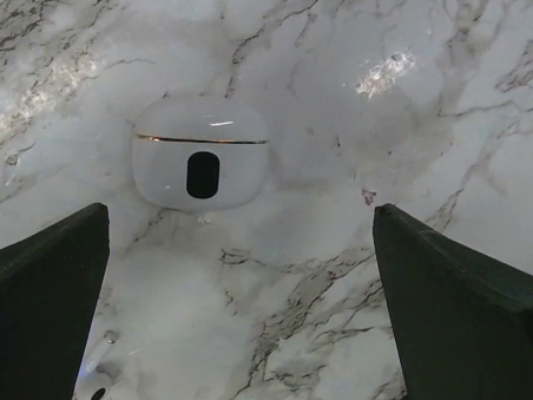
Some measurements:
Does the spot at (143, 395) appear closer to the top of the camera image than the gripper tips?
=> No
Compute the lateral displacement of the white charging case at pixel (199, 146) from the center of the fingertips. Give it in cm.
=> Left by 1.7 centimetres
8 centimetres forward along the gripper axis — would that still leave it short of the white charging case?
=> No
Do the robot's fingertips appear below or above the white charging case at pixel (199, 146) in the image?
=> Below
